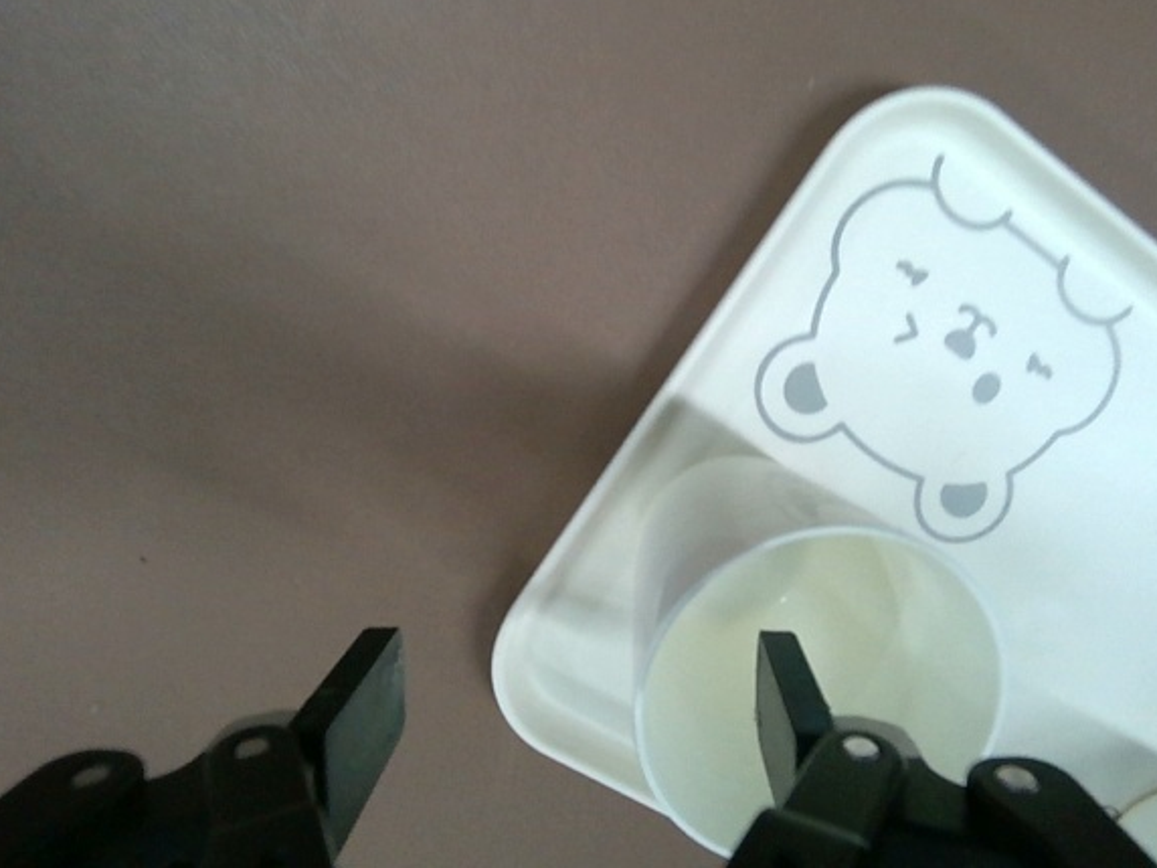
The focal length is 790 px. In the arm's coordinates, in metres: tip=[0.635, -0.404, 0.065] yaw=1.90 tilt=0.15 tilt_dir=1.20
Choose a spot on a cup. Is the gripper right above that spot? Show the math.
Cup: pixel (753, 549)
Spot straight below the gripper: (567, 571)
Gap right in the picture ≈ 0.034 m
Gap up in the picture ≈ 0.034 m
Picture right, in the arm's axes = (cos(yaw), sin(yaw)) = (cos(1.90), sin(1.90)) = (-0.323, 0.946)
Picture up, in the arm's axes = (-sin(yaw), cos(yaw)) = (-0.946, -0.323)
Move = gap right × picture right + gap up × picture up = 0.034 × (-0.323, 0.946) + 0.034 × (-0.946, -0.323) = (-0.043, 0.021) m
Target = tip + move = (0.635, -0.404) + (-0.043, 0.021) = (0.592, -0.383) m
Length of the move = √((-0.043)² + 0.021²) = 0.048 m
Lined up (within 0.02 m)? 0.048 ≥ 0.02, so no
